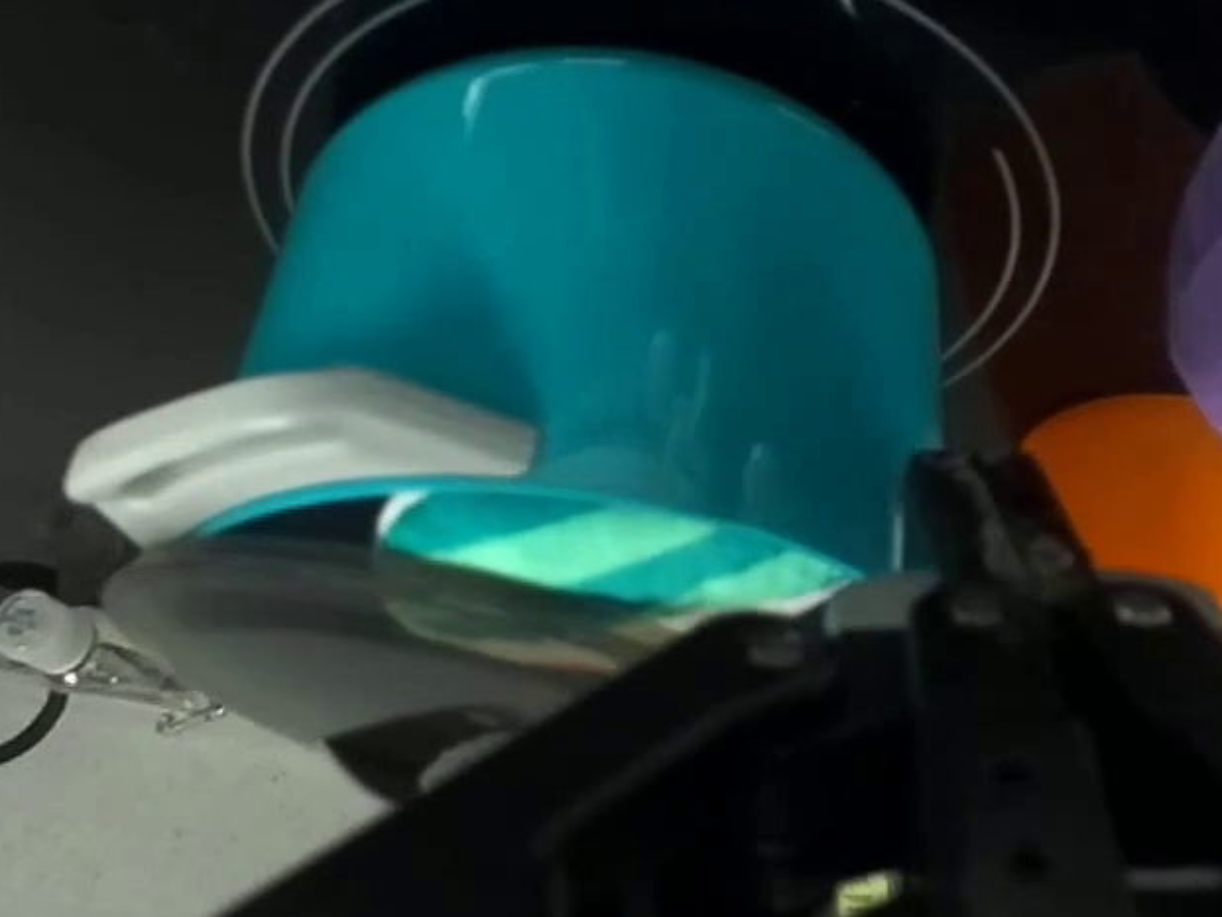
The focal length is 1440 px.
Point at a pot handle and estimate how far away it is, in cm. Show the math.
Pixel: (304, 439)
Edges: (63, 489), (486, 409)
Apparent size = √((486 - 63)² + (489 - 409)²) = 430 px
Real size ≈ 5.2 cm
Distance = focal length × real size / apparent size = 1440 × 5.2 / 430 = 17.4 cm
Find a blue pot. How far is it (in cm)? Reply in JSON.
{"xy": [597, 264], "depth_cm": 18.4}
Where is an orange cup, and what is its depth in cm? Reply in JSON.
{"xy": [1177, 508], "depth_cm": 26.0}
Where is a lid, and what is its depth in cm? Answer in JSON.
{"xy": [284, 624], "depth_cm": 18.4}
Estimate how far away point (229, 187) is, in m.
0.253
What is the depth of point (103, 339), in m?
0.300
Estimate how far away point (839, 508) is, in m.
0.180
